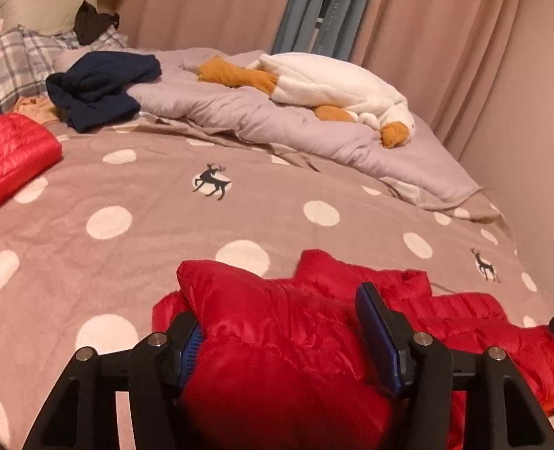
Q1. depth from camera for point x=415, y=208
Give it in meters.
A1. Approx. 0.576 m

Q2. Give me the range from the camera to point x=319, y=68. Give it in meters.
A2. Approx. 0.713 m

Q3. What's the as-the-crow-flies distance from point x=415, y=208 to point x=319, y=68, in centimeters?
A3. Approx. 50.2 cm

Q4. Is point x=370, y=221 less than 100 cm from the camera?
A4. Yes

